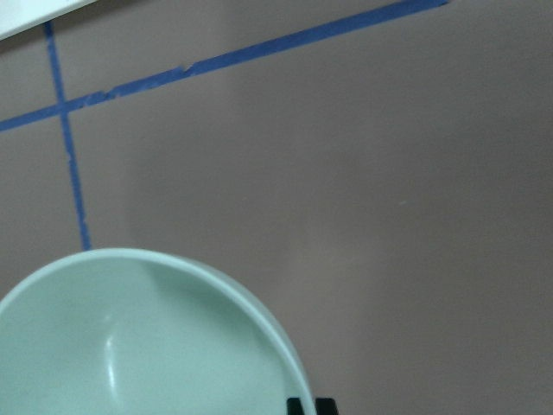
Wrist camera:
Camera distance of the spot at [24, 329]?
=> about 183 mm
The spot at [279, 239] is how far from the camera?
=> about 301 mm
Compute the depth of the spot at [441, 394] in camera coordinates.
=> about 270 mm
